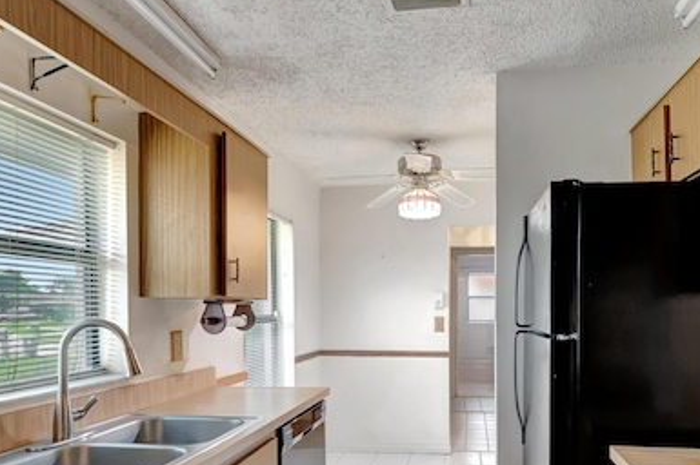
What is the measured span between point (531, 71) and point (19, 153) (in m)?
2.17

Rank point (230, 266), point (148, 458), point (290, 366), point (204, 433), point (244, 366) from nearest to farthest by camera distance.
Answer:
point (148, 458) → point (204, 433) → point (230, 266) → point (244, 366) → point (290, 366)

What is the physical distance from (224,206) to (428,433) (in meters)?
3.08

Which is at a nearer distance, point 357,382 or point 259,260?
point 259,260

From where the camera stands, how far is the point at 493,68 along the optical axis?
103 inches

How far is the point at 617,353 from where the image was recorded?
1.56 m

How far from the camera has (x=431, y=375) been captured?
465 cm

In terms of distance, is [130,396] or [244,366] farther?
[244,366]

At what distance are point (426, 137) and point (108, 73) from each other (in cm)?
230

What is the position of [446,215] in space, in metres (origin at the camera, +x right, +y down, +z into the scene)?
(0.85, -0.14, 4.75)

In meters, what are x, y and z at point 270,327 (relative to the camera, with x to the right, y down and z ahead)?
(-0.60, 0.74, 4.21)

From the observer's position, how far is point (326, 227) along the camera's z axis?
504cm

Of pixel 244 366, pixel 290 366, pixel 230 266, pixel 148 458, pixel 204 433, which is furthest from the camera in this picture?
pixel 290 366

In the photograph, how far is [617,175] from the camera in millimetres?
2577

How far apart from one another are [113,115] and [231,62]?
1.85 ft

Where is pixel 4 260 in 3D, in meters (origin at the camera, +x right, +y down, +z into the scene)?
(-1.13, 0.10, 1.91)

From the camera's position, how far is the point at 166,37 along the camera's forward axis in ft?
7.28

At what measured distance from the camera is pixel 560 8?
6.81ft

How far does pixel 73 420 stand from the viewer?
5.96ft

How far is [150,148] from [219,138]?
0.30 meters

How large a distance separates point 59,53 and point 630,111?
236 cm

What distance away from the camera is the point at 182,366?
272 centimetres

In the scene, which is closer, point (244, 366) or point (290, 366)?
point (244, 366)
